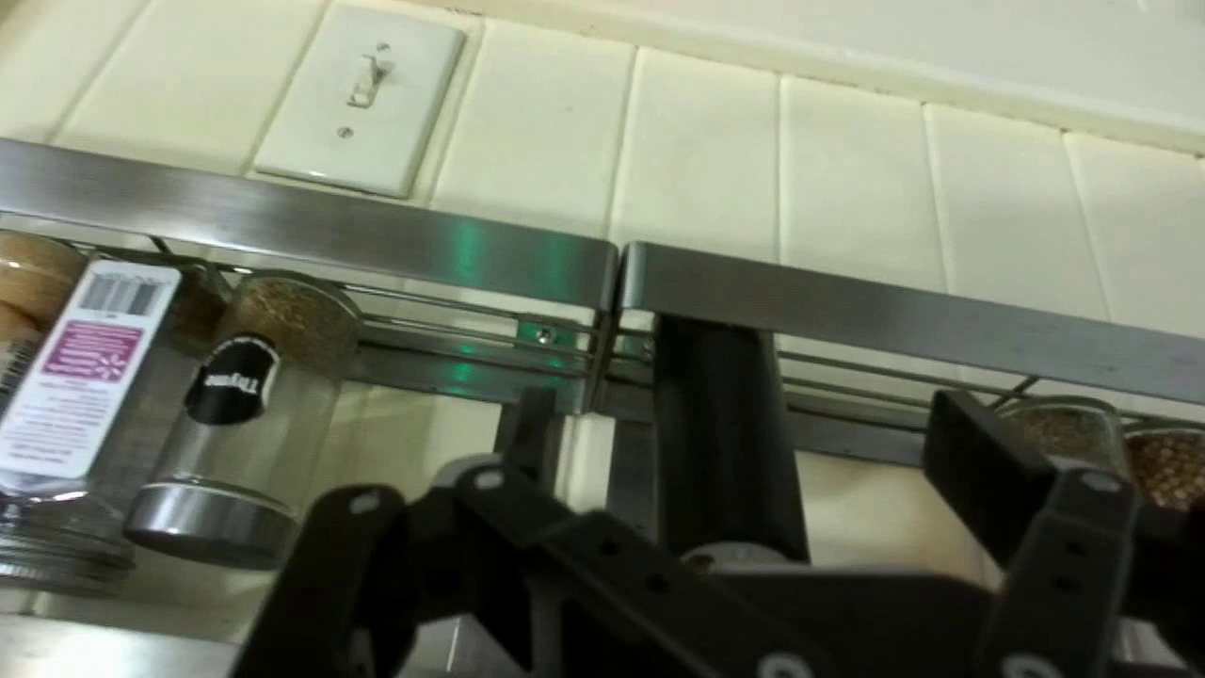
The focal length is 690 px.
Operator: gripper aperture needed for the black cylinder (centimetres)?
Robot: 3.6
